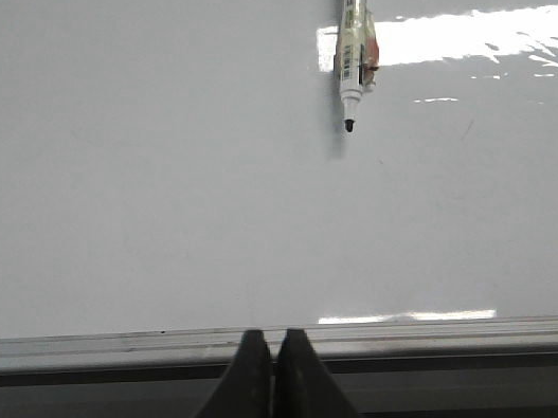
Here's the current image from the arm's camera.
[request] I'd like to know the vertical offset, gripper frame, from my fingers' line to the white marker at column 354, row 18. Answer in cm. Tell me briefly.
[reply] Approximately 7.4 cm up.
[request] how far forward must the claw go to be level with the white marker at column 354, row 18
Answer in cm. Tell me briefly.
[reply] Approx. 27.1 cm.
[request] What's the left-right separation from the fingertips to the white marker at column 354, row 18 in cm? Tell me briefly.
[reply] About 5.7 cm to the right, I think.
